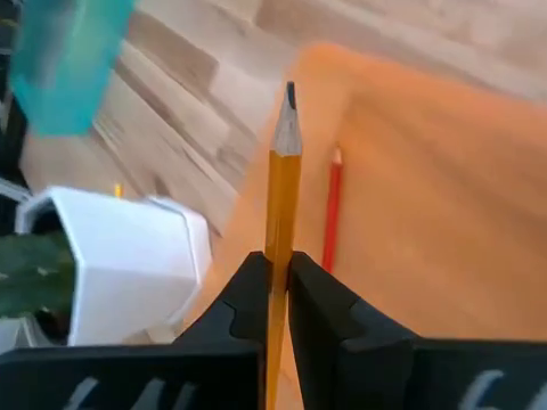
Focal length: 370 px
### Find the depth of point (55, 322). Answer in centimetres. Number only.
31.0

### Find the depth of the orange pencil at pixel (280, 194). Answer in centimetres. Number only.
8.9

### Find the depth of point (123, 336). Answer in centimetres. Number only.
29.7

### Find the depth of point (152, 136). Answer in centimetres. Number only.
42.6

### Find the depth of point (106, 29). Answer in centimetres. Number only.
45.5

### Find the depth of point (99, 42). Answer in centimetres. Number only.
46.0

